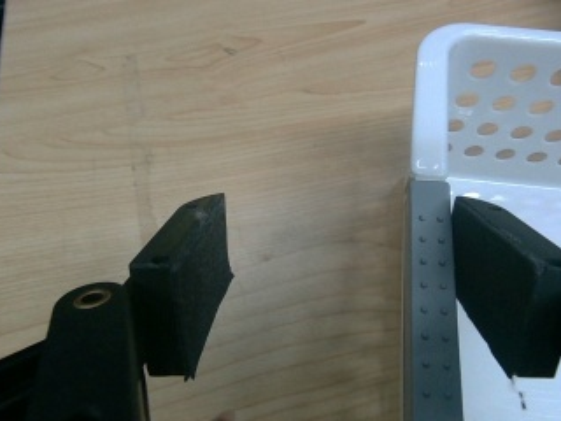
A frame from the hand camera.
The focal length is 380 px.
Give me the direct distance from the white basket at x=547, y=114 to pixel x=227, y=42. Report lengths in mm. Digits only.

189

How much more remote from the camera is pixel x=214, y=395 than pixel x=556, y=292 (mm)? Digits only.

92

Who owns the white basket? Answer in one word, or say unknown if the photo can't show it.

Unknown

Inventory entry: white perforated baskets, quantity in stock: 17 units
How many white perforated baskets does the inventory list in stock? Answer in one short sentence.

The inventory lists 17 units in stock.

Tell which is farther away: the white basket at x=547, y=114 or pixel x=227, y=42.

pixel x=227, y=42

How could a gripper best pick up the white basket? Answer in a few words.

Grip it firmly by the rim

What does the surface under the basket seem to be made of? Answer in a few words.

Wood or wood-look laminate

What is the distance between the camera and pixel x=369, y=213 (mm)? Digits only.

189

